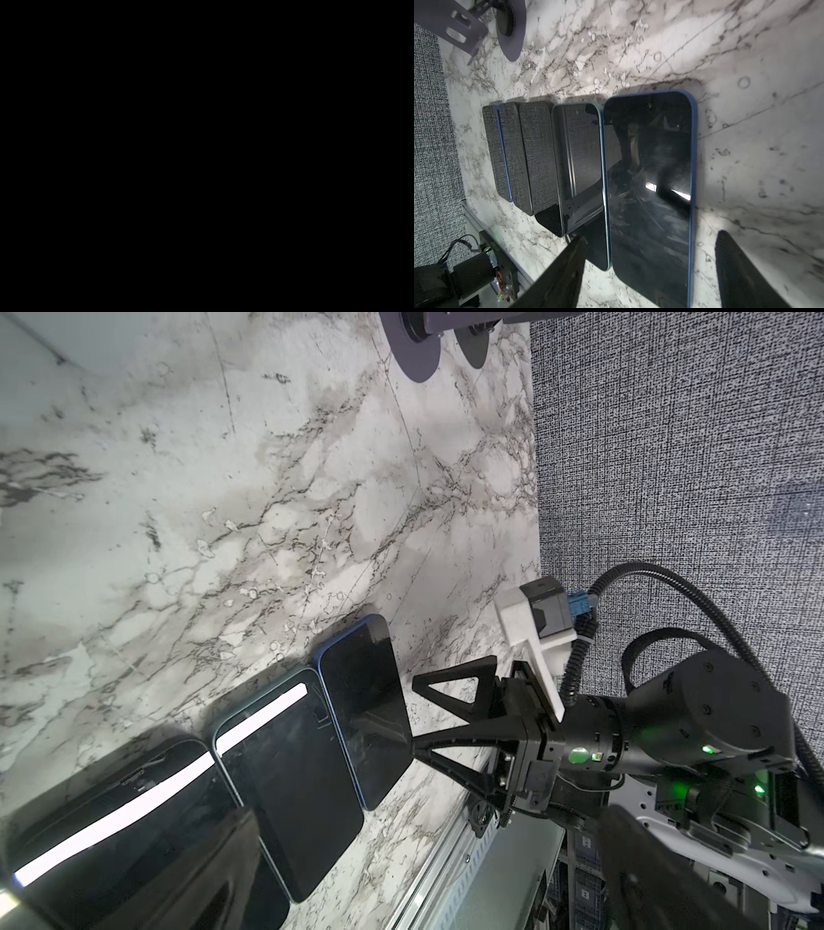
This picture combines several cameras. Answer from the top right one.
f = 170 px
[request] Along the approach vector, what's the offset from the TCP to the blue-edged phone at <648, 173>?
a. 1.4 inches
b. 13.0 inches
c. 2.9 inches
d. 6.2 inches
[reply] a. 1.4 inches
